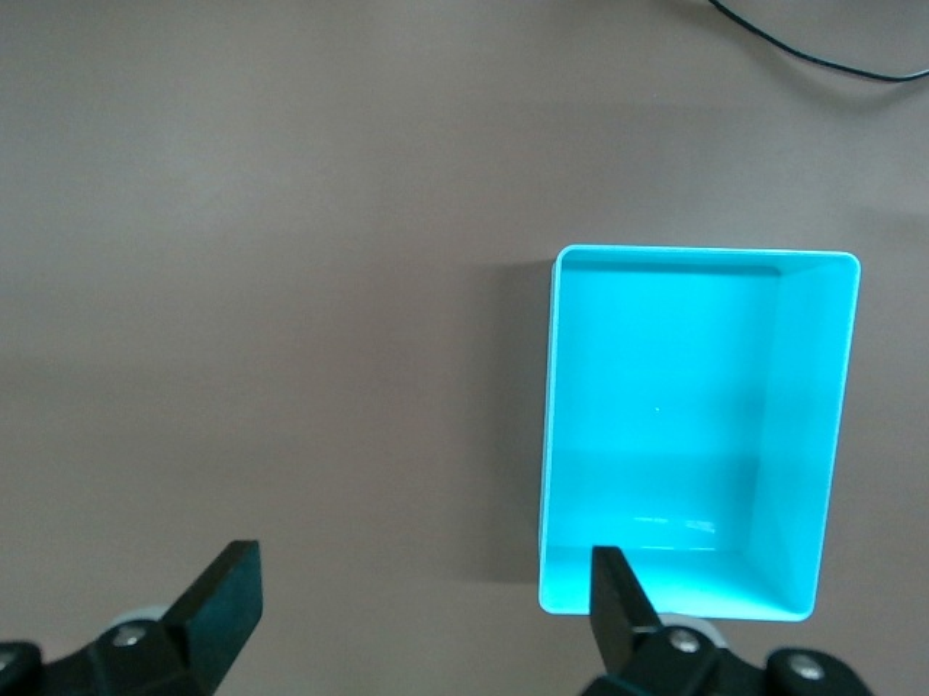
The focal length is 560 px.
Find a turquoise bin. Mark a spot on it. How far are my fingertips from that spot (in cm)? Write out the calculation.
Where the fingertips would meet: at (431, 554), depth ≈ 16.4 cm
Turquoise bin: at (698, 361), depth ≈ 55.8 cm
Ahead = object depth - fingertip depth = 55.8 - 16.4 = 39.4 cm
Right of the fingertips ≈ 24.1 cm
Down from the fingertips ≈ -4.8 cm
Distance = sqrt(ahead^2 + right^2 + down^2) = sqrt(39.4^2 + 24.1^2 + (-4.8)^2) = 46.4 cm
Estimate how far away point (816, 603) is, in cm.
59.4
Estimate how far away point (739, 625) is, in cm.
60.1
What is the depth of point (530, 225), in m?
0.538
